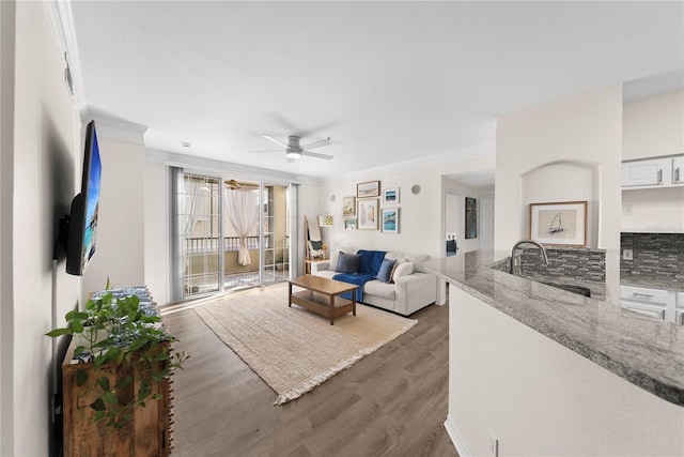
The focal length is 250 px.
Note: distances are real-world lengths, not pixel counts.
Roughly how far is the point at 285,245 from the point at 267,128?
11.2 ft

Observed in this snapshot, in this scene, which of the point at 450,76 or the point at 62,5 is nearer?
the point at 62,5

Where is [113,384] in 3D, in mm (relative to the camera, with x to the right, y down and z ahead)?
(-1037, 709, 1154)

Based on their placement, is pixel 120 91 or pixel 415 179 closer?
pixel 120 91

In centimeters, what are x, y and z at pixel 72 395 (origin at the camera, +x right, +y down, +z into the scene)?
(-114, 71, 107)

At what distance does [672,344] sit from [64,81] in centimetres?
279

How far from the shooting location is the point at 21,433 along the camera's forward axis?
0.75 m

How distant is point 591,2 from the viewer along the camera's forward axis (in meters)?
1.32

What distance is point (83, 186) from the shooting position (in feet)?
3.42

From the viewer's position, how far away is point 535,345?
0.87 m

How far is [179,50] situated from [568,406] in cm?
260

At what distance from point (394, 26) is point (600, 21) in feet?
3.82

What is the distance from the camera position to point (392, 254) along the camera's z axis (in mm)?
4664

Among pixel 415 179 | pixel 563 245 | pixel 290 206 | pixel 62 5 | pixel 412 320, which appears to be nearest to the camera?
pixel 62 5

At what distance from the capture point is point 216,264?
4.76 m

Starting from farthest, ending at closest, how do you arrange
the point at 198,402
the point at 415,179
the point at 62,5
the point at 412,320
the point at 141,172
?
the point at 415,179
the point at 412,320
the point at 141,172
the point at 198,402
the point at 62,5

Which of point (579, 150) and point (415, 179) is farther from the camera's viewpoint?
point (415, 179)

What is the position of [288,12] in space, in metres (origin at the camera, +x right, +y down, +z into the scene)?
(-0.29, -1.17, 1.38)

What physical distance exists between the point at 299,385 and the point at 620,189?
10.1 ft

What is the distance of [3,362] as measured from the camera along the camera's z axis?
2.24ft

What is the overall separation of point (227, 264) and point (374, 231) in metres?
3.66

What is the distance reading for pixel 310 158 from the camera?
4500 millimetres

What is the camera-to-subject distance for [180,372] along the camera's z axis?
7.52 ft
